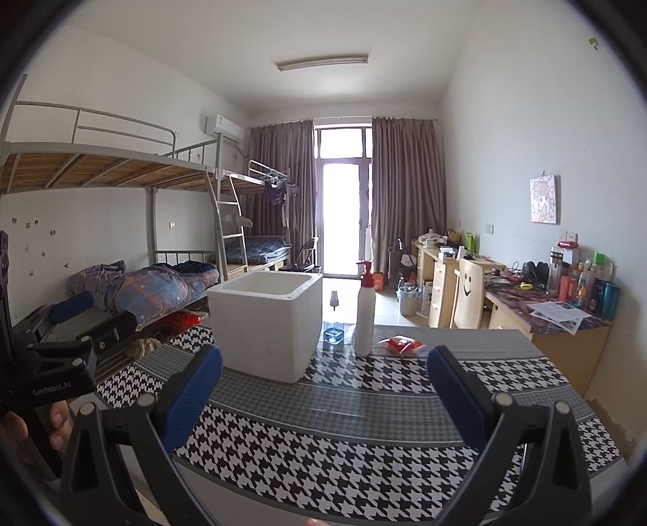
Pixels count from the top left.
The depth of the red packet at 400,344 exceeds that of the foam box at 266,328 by 11.0 centimetres.
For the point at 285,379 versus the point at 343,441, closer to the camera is the point at 343,441.
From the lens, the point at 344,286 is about 361.8 centimetres away.
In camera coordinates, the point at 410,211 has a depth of 350.6 centimetres.
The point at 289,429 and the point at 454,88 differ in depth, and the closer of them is the point at 289,429.
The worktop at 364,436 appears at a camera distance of 27.3 centimetres.
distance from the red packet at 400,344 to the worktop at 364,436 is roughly 24.4 centimetres
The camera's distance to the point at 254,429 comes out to 28.0 centimetres.
